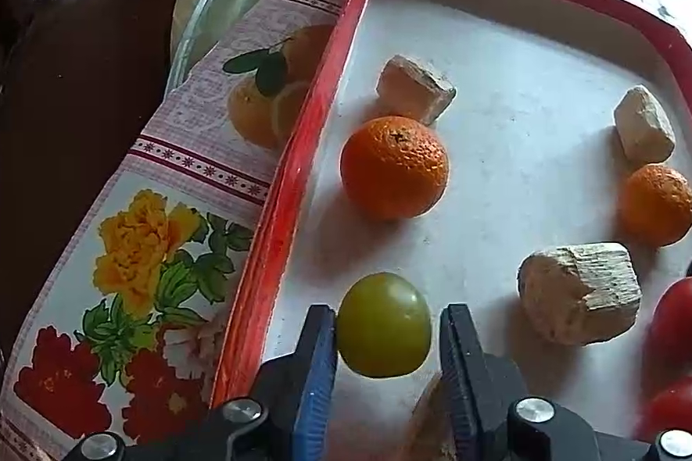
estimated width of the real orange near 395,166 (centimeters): 3.5
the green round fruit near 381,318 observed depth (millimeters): 111
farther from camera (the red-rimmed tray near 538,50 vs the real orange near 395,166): red-rimmed tray
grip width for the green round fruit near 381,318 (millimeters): 23
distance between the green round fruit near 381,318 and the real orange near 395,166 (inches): 2.1
